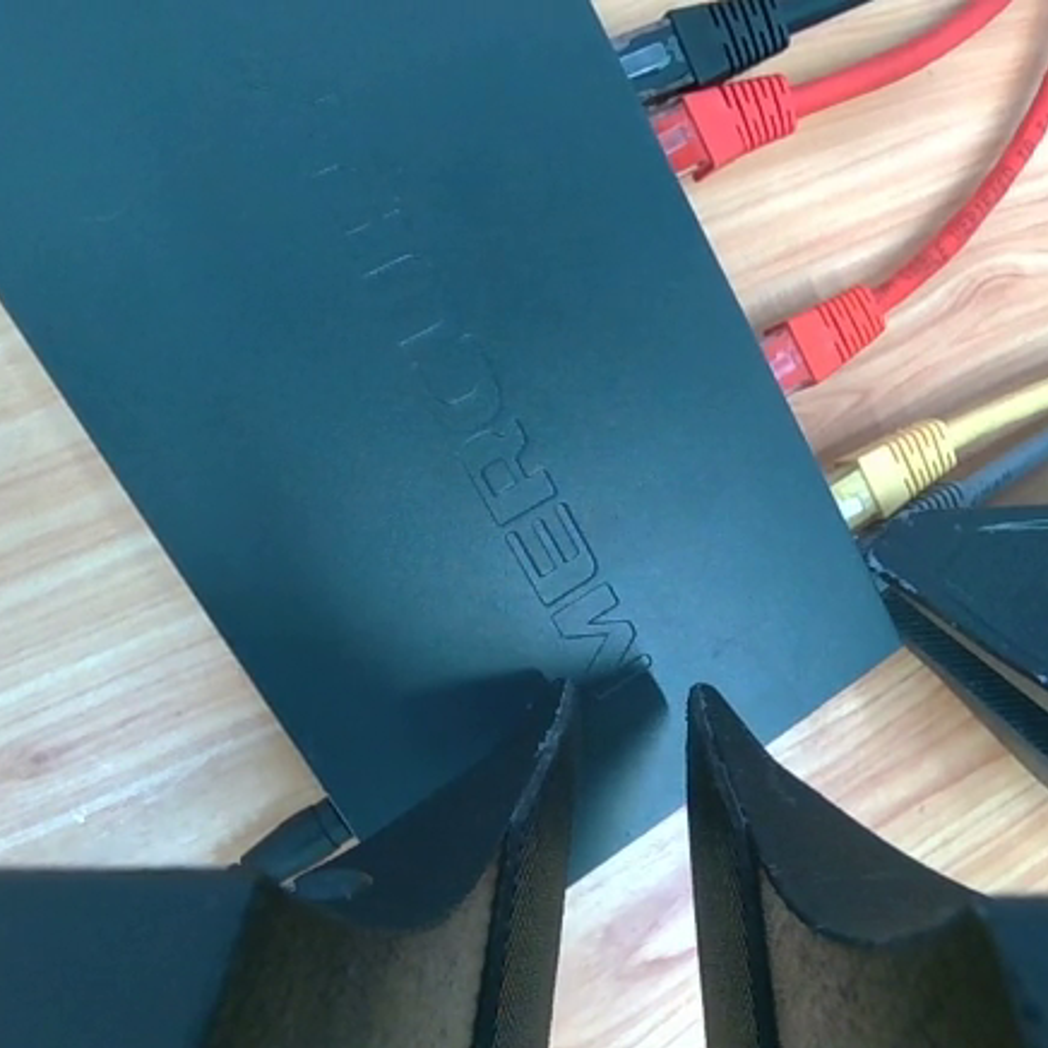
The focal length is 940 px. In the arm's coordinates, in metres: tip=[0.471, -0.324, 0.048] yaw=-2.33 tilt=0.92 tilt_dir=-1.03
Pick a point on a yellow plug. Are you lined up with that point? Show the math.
Yellow plug: pixel (904, 462)
Spot straight below the gripper: (616, 707)
Error right in the picture ~ 0.062 m
Error up in the picture ~ 0.045 m
Picture right, in the arm's axes = (cos(yaw), sin(yaw)) = (cos(-2.33), sin(-2.33)) = (-0.688, -0.725)
Picture up, in the arm's axes = (-sin(yaw), cos(yaw)) = (0.725, -0.688)
Move = error right * picture right + error up * picture up = 0.062 * (-0.688, -0.725) + 0.045 * (0.725, -0.688) = (-0.010, -0.076) m
Target = tip + move = (0.471, -0.324) + (-0.010, -0.076) = (0.461, -0.400) m
Length of the move = sqrt((-0.010)**2 + (-0.076)**2) = 0.077 m
Lined up (within 0.02 m)? 0.077 >= 0.02, so no
